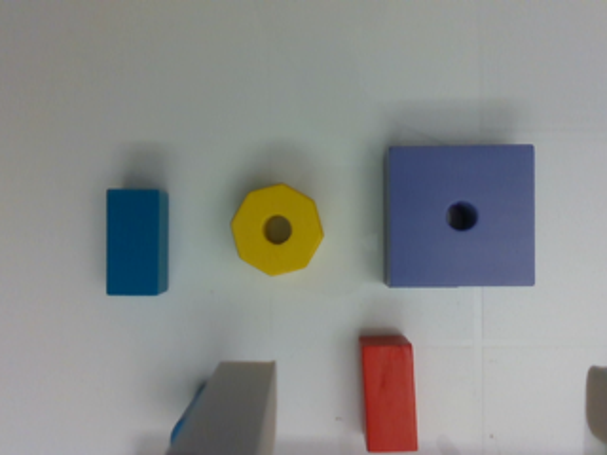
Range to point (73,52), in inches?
Around 13.9 inches.
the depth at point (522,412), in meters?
I'd estimate 0.353 meters.
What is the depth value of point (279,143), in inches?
Looks like 13.9 inches.
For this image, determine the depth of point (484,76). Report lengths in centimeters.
About 35.2 centimeters.
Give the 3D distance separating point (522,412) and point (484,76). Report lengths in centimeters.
About 20.3 centimeters.
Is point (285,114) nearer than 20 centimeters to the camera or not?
No
